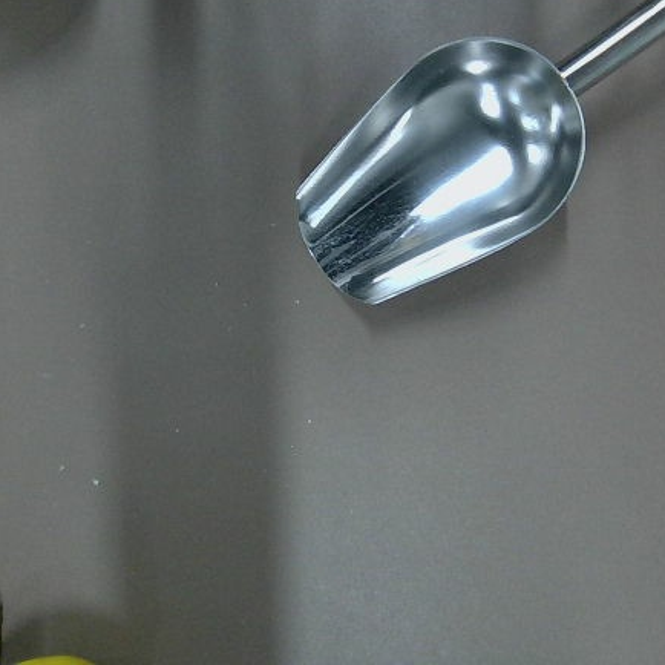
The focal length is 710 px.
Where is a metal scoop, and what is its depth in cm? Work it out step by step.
Pixel: (449, 169)
Edges: (461, 42), (583, 163)
Size in pixels = √((583 − 461)² + (163 − 42)²) = 172 px
Real size ≈ 8.1 cm
Depth = focal length × real size / size in pixels = 710 × 8.1 / 172 = 33.4 cm
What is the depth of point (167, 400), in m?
0.375
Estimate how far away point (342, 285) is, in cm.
36.0
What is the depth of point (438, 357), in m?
0.370
